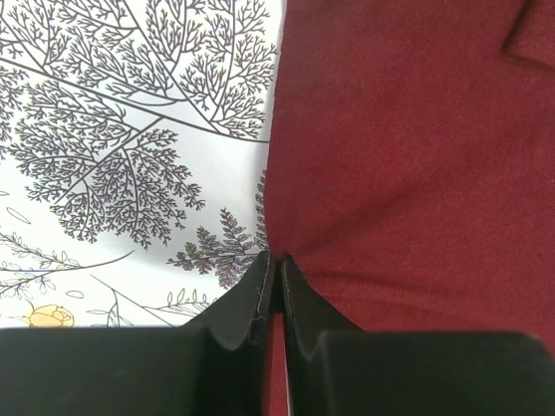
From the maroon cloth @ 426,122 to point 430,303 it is 7.7 cm.
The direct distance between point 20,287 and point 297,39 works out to 14.3 cm.
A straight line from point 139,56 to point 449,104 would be 9.5 cm long.
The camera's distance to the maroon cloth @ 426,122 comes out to 12.5 cm.
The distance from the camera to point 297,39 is 11.2 cm.
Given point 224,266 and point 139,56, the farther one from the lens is point 224,266.
